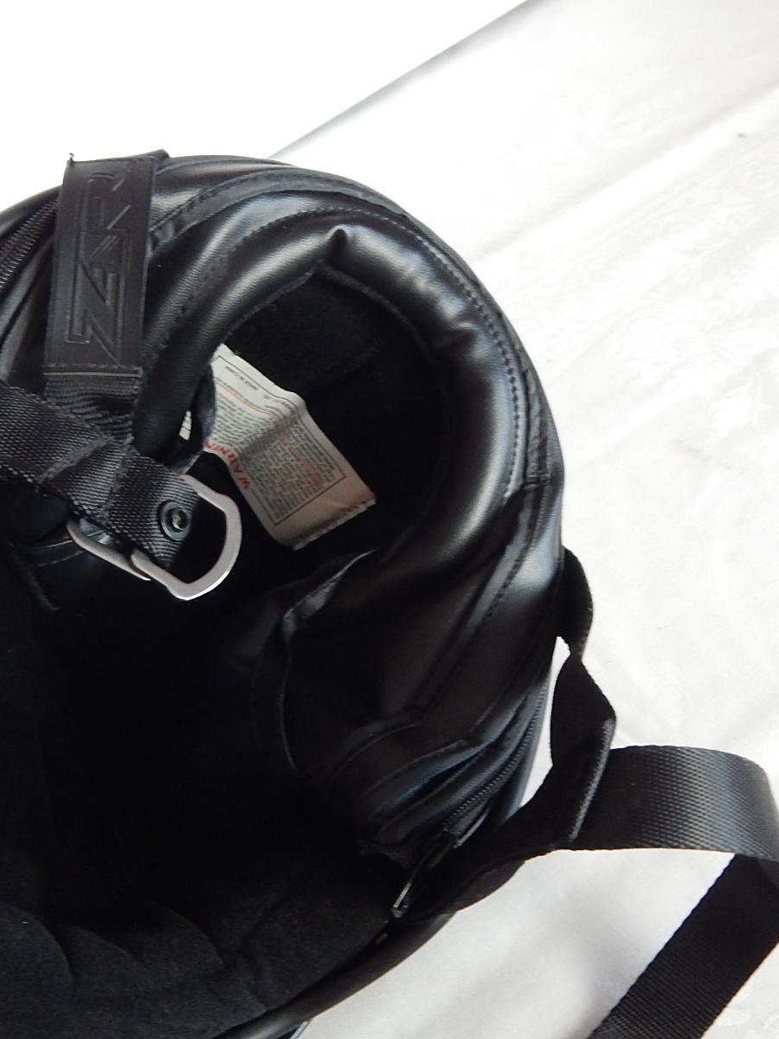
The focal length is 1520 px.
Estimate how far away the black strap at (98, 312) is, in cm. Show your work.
Edges: (117, 158), (89, 421)
Physical size ~ 7.0 cm
Apparent size = sqrt((117 - 89)**2 + (421 - 158)**2) = 264 px
Distance = focal length * physical size / apparent size = 1520 * 7.0 / 264 = 40.3 cm
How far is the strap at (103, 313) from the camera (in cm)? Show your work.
Edges: (114, 158), (87, 421)
Physical size ~ 7.0 cm
Apparent size = sqrt((114 - 87)**2 + (421 - 158)**2) = 264 px
Distance = focal length * physical size / apparent size = 1520 * 7.0 / 264 = 40.3 cm
